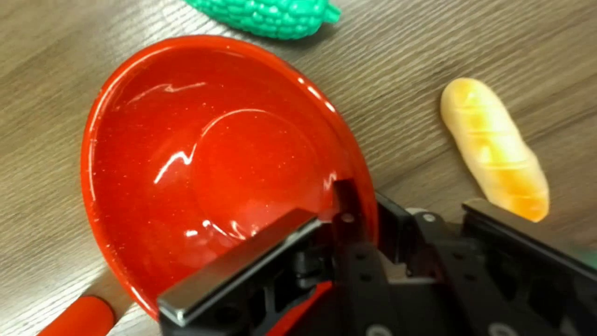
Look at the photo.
From this vantage point, how far off is the surface at (274, 279)? Roughly is fine.
0.10 meters
i need the depth for the surface at (245, 172)
Roughly is fine.
0.21 meters
Give me the depth of the surface at (386, 201). Roughly is fine.
0.15 meters
How much distance lies between the surface at (15, 274) and the surface at (274, 279), point to point? Roughly is fine.
0.28 meters
The surface at (438, 35) is it farther from camera than the surface at (15, 274)? Yes or no?
no
